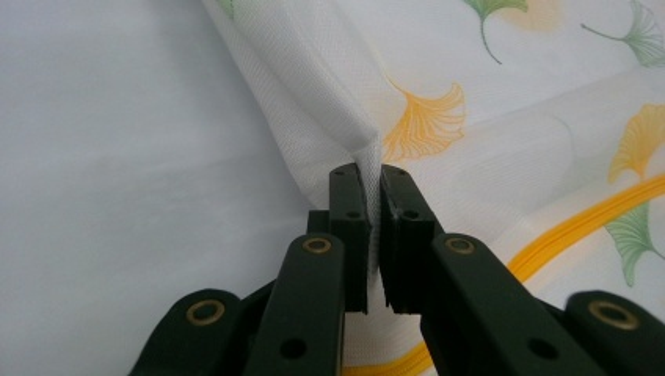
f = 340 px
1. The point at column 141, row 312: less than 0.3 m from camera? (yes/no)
Yes
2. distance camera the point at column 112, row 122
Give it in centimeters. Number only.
13.1
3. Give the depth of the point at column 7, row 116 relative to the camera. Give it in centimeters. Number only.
12.3
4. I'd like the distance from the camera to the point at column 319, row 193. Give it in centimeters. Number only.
12.1
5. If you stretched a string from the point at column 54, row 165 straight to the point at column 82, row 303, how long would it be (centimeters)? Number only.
5.1
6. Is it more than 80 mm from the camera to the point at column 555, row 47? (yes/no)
Yes
